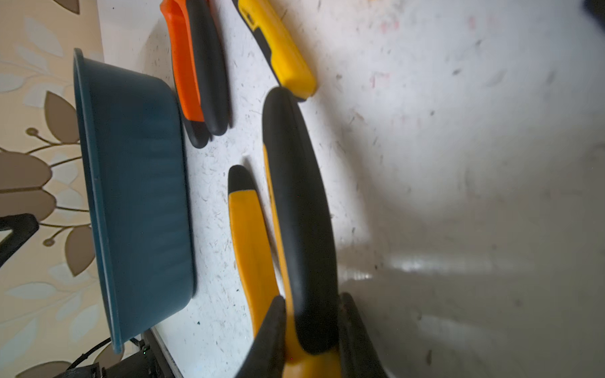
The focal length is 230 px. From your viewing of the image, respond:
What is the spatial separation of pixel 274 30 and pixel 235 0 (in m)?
0.031

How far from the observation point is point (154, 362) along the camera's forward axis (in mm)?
387

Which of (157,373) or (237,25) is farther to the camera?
(157,373)

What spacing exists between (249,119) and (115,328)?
186 mm

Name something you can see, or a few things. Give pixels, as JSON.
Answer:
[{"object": "spread yellow-handled pliers", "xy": [299, 212]}]

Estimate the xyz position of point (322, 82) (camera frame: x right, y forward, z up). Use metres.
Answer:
(0.008, 0.091, 0.041)

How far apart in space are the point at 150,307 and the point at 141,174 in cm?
10.7

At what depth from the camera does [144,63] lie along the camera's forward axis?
26.7 cm

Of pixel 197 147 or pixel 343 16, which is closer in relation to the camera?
pixel 343 16

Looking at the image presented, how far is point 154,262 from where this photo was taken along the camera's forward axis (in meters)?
0.198

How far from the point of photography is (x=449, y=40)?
6.0cm

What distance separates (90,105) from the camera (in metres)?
0.160

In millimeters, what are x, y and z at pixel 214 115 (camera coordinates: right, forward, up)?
(-54, 139, 42)

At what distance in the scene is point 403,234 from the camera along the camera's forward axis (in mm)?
77

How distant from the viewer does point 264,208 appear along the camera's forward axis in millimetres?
136

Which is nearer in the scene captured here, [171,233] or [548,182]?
[548,182]

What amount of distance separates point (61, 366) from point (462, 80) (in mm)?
906

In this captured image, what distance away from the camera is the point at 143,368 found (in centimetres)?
38.7
